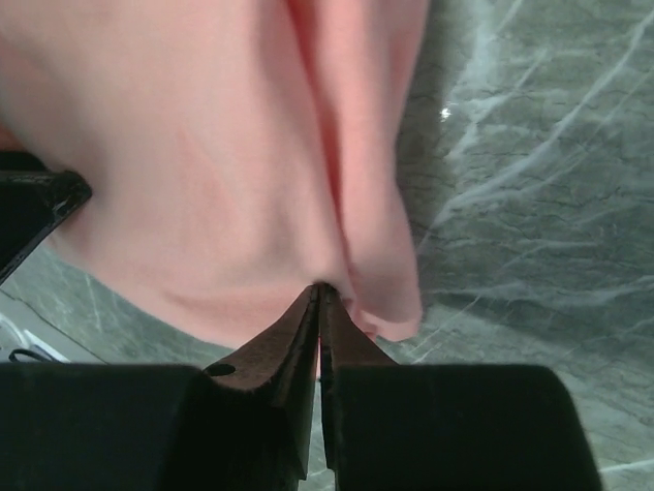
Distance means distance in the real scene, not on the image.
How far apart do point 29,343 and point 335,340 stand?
54.4cm

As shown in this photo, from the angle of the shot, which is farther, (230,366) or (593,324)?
(593,324)

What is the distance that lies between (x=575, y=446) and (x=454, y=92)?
0.090m

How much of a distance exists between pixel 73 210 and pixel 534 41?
182mm

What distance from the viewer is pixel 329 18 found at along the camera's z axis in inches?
3.65

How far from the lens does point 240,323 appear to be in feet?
0.551

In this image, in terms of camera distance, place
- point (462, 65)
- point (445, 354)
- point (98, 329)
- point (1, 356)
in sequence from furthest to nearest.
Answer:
point (1, 356) → point (98, 329) → point (445, 354) → point (462, 65)

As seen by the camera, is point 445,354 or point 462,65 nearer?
point 462,65

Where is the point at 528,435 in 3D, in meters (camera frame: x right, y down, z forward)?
(0.015, 0.014, 0.030)

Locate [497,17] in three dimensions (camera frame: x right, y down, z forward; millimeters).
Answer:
(38, -50, 88)

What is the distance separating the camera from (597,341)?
0.390 feet

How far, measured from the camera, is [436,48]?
3.85 inches

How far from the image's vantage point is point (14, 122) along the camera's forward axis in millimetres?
168

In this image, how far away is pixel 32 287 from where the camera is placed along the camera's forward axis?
1.437ft

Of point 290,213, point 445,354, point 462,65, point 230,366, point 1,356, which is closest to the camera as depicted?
point 230,366

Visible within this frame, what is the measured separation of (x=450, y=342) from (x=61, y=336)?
487 millimetres

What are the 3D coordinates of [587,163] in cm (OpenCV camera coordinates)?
(6.2, -1.9, 9.4)

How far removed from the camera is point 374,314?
0.472 feet

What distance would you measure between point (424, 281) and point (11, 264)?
0.538 feet

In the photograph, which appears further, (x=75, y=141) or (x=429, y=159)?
(x=75, y=141)

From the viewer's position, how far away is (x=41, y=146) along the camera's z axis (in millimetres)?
172

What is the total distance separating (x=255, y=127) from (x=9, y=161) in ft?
0.469

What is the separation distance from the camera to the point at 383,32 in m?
0.093
